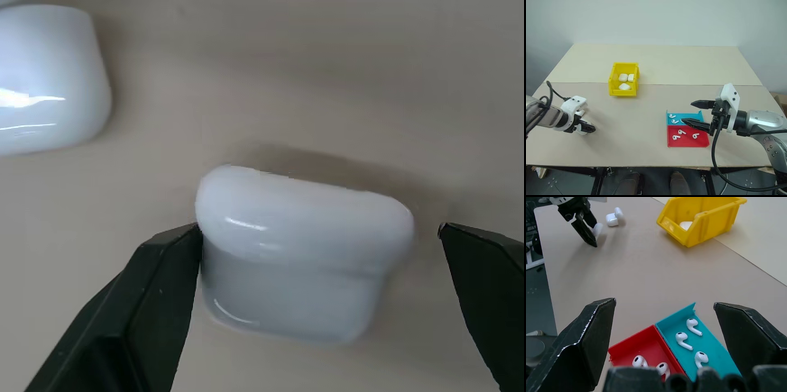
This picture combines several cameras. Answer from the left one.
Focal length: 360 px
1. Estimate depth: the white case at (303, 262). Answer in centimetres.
Close to 8.3 centimetres.
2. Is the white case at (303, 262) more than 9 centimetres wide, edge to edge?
no
